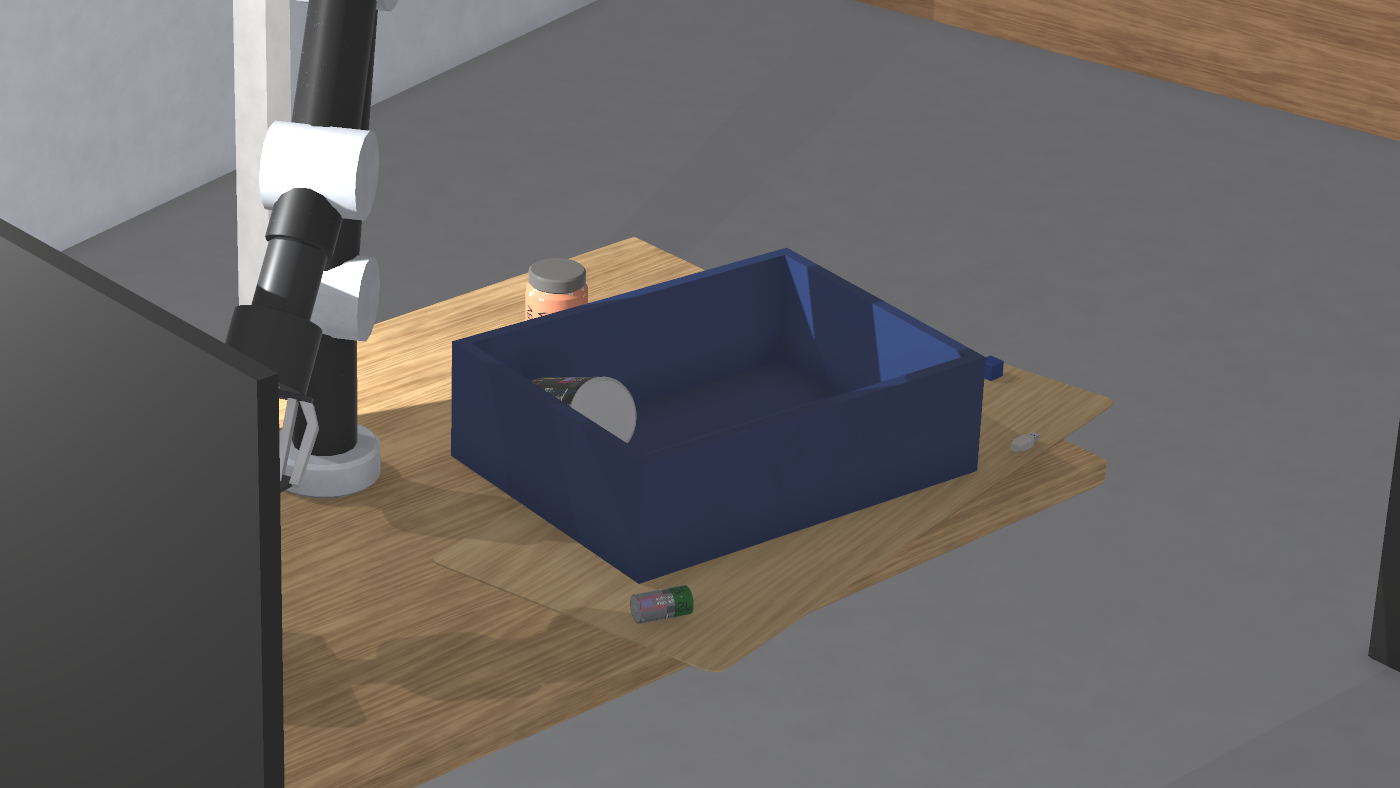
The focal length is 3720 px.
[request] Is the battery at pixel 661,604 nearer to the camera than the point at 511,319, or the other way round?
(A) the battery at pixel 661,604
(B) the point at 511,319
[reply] A
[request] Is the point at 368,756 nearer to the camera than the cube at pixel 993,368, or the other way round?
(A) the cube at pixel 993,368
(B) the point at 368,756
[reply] B
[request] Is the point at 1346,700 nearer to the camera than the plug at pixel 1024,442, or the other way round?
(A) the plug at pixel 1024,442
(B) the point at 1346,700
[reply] A
